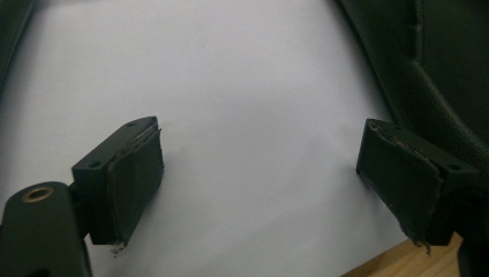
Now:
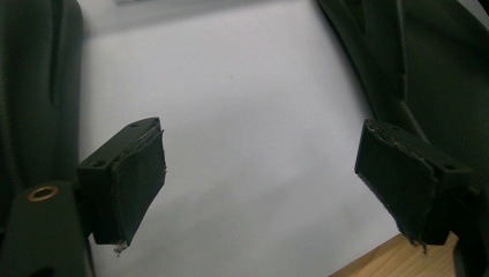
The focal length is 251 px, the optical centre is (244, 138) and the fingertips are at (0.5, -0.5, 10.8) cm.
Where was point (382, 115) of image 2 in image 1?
[389, 84]
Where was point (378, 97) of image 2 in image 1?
[383, 60]
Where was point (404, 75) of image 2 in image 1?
[417, 26]
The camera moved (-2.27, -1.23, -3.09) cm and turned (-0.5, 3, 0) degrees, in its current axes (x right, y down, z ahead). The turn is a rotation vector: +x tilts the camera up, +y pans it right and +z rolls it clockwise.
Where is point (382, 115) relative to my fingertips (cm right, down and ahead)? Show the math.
Same point in image 1: (389, 84)
Lens distortion: small
Without the rotation = (389, 84) rotated by (0.5, -3, 0) degrees = (372, 83)
Parallax in y = 83 - 115 = -32 px
Pixels from centre = 83 - 138 = -55 px
Depth = (focal length × move down - pixels from centre × move ahead) / parallax = (251 × (-1.23) - (-55) × (-3.09)) / (-32) = (-308.73 - 169.95) / (-32) = -478.68 / (-32) = 15.0 cm
Right of the camera = (x - centre x) × depth / focal length = (382 - 244) × 15.0 / 251 = 8.2 cm
Down from the camera = (y - centre y) × depth / focal length = (115 - 138) × 15.0 / 251 = -1.4 cm
From the fingertips = (right, down, depth) - fingertips = (8.2, -1.4, 15.0) - (0.5, -0.5, 10.8) = (7.7, -0.9, 4.2) cm
Between the fingers? no
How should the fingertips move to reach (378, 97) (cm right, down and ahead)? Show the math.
Same point in image 1: (383, 60)
Lens distortion: small
Without the rotation = (383, 60) rotated by (0.5, -3, 0) degrees = (367, 60)
Parallax in y = 60 - 97 = -37 px
Pixels from centre = 60 - 138 = -78 px
Depth = (focal length × move down - pixels from centre × move ahead) / parallax = (251 × (-1.23) - (-78) × (-3.09)) / (-37) = (-308.73 - 241.02) / (-37) = -549.75 / (-37) = 14.9 cm
Right of the camera = (x - centre x) × depth / focal length = (378 - 244) × 14.9 / 251 = 8.0 cm
Down from the camera = (y - centre y) × depth / focal length = (97 - 138) × 14.9 / 251 = -2.4 cm
From the fingertips = (right, down, depth) - fingertips = (8.0, -2.4, 14.9) - (0.5, -0.5, 10.8) = (7.5, -1.9, 4.1) cm
Between the fingers? no
